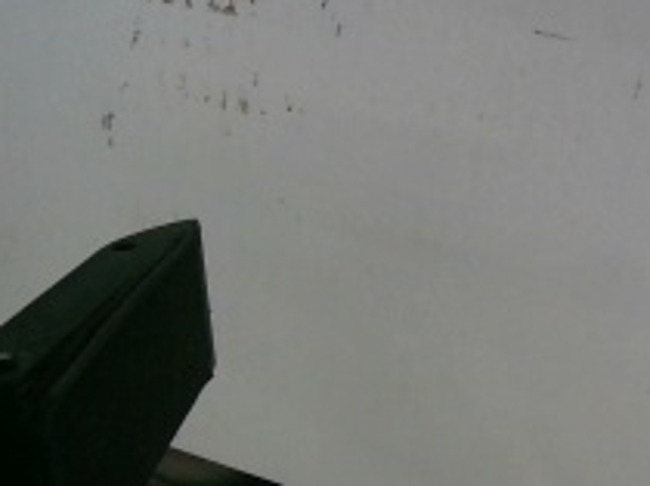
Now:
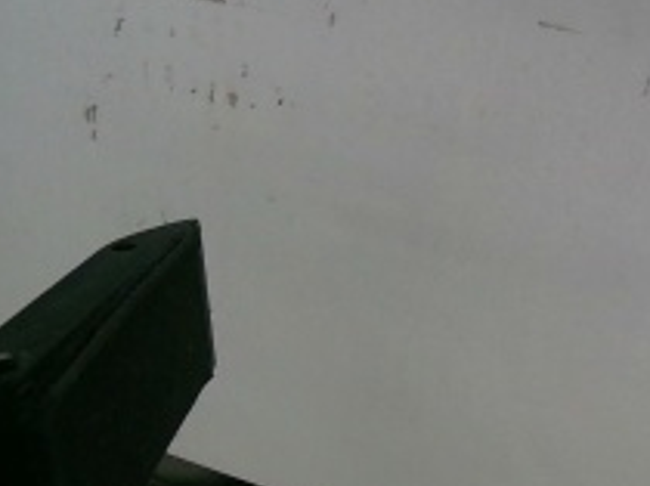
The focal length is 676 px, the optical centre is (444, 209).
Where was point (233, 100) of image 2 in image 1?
[244, 107]
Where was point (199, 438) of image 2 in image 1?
[209, 435]
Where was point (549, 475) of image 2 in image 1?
[548, 465]
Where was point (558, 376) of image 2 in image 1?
[556, 368]
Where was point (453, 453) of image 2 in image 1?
[456, 445]
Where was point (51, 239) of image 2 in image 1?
[67, 243]
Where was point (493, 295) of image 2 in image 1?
[493, 291]
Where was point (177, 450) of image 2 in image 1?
[191, 447]
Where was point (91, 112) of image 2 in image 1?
[108, 120]
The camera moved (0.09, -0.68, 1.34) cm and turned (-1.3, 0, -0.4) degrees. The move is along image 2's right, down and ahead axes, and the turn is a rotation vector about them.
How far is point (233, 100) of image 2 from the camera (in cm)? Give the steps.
Same point in image 1: (244, 107)
Lens distortion: small
Without the rotation = (244, 107) rotated by (1.3, 0, 0.4) degrees = (244, 90)
Disparity in x = 244 − 233 = 11 px
Pixels from centre = 244 − 444 = -200 px
Depth = (focal length × move right − pixels from centre × move ahead) ÷ disparity = (676 × 0.09 − (-200) × 1.34) ÷ 11 = (60.84 − (-268)) ÷ 11 = 328.84 ÷ 11 = 29.9 cm
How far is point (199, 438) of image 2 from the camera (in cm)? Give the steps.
Same point in image 1: (209, 435)
Lens distortion: small
Without the rotation = (209, 435) rotated by (1.3, 0, 0.4) degrees = (209, 416)
Disparity in y = 416 − 438 = -22 px
Pixels from centre = 416 − 209 = 207 px
Depth = (focal length × move down − pixels from centre × move ahead) ÷ disparity = (676 × (-0.68) − 207 × 1.34) ÷ (-22) = (-459.68 − 277.38) ÷ (-22) = -737.06 ÷ (-22) = 33.5 cm
